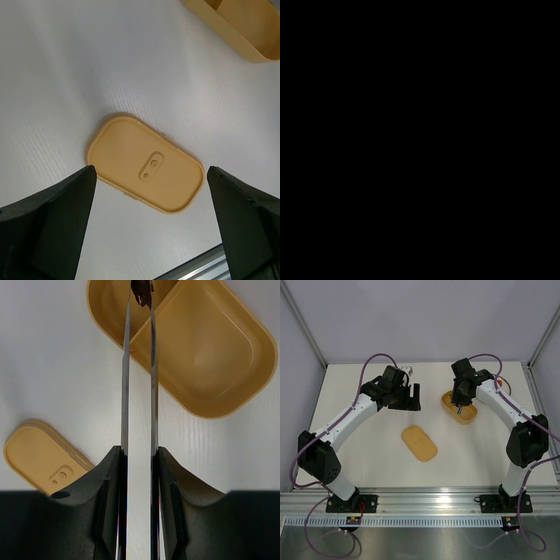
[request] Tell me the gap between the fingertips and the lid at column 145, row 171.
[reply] The gap is 183 millimetres.
